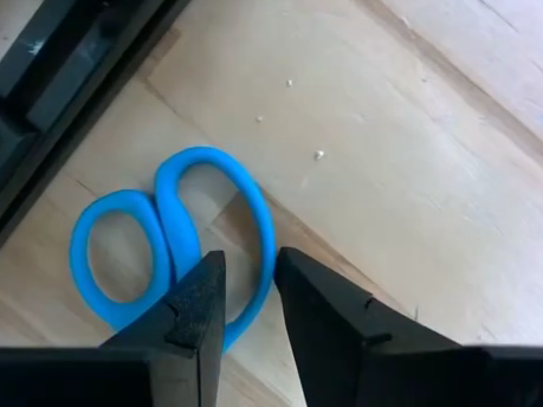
> gripper has to go right for the black frame rail at (15, 135)? Yes or no?
no
